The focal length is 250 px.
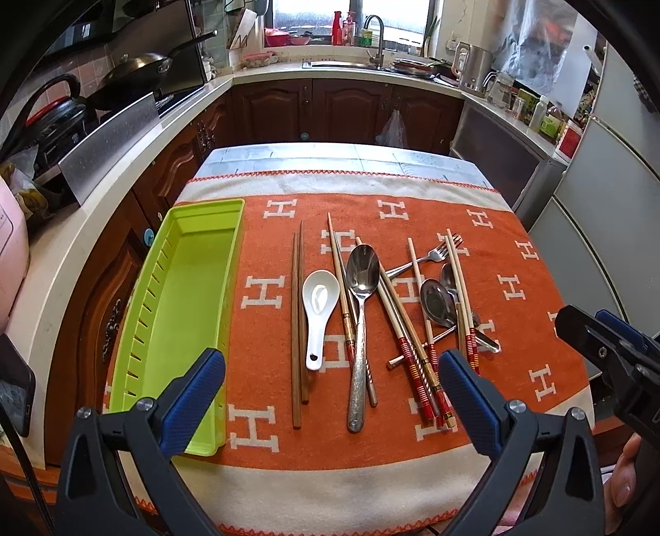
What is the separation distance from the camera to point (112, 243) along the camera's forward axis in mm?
306

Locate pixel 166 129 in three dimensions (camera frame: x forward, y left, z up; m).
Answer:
(0.398, 0.356, 0.330)

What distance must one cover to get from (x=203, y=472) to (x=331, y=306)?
0.720ft

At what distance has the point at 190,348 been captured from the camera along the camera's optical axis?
0.775 ft

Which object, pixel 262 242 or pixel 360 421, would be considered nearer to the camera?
pixel 360 421

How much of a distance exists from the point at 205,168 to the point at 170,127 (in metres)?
0.154

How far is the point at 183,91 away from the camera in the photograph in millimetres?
643

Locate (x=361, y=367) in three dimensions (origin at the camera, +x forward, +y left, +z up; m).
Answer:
(0.231, -0.031, -0.083)

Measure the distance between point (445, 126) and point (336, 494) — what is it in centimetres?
141.6

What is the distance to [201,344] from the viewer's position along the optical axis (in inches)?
9.47

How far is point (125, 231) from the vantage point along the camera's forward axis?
342mm

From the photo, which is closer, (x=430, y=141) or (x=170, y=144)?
(x=170, y=144)

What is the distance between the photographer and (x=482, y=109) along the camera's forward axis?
74.9cm

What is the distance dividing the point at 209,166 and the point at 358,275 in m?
0.409

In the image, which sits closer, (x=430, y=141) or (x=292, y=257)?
(x=292, y=257)

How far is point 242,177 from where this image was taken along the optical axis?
0.419 metres

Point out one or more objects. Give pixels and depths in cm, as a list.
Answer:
- green tray (136,313): 21.7 cm
- smaller metal spoon (436,303): 26.3 cm
- bench (330,156): 48.2 cm
- fork (429,257): 32.3 cm
- large metal spoon (360,322): 26.0 cm
- orange cloth (412,202): 39.7 cm

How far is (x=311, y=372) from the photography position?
23.4 cm
